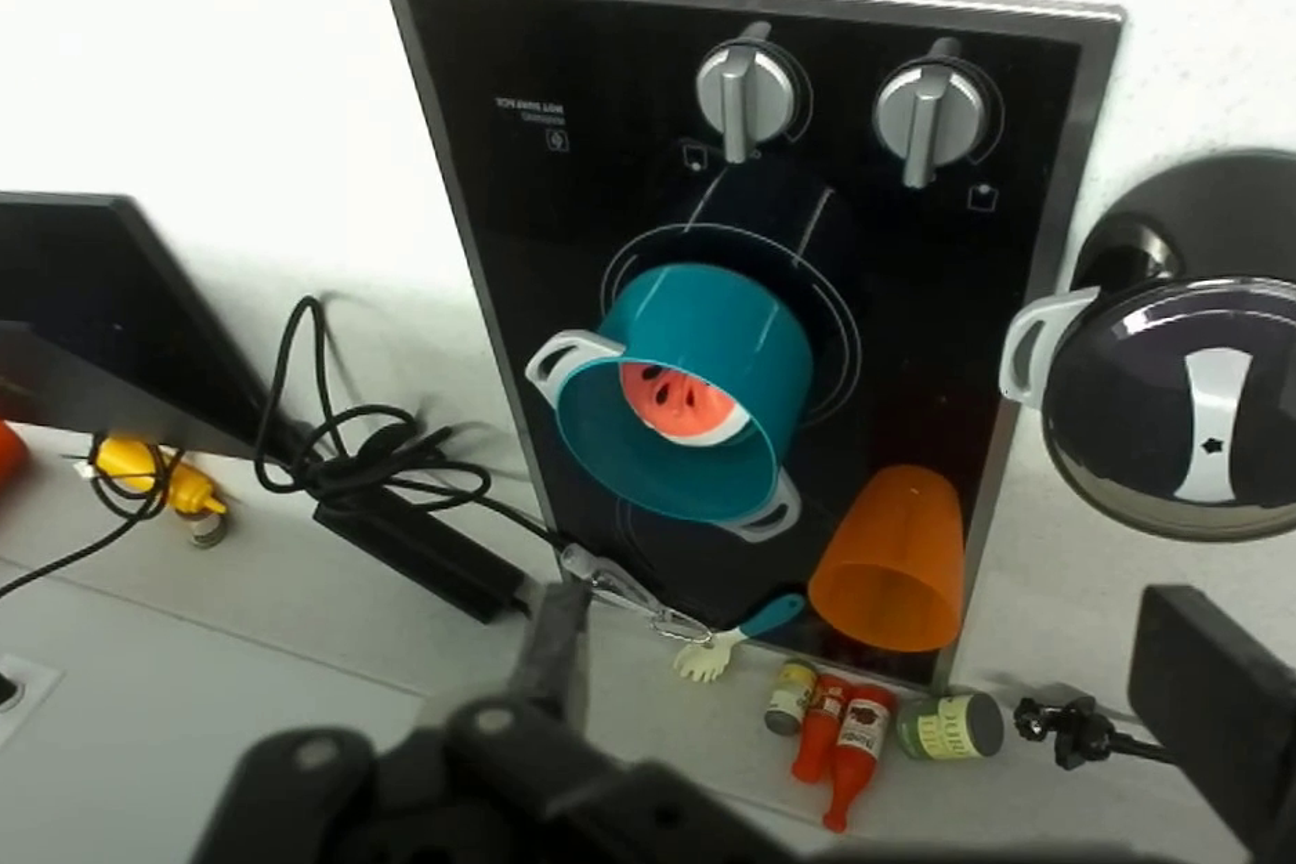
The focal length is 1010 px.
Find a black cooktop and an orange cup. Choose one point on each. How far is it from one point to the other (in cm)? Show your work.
Black cooktop: pixel (546, 223), depth ≈ 52.2 cm
Orange cup: pixel (898, 555), depth ≈ 50.3 cm
Gap in the image plane ≈ 24.5 cm
Depth gap = 52.2 - 50.3 = 1.9 cm
Total distance = sqrt(gap in the image plane^2 + depth gap^2) = sqrt(24.5^2 + 1.9^2) = 24.6 cm
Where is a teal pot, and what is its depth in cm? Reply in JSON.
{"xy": [724, 335], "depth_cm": 46.1}
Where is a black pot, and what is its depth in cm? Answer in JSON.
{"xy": [1280, 219], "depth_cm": 33.8}
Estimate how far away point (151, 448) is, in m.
0.894
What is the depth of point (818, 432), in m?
0.568
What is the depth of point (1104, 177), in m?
0.399
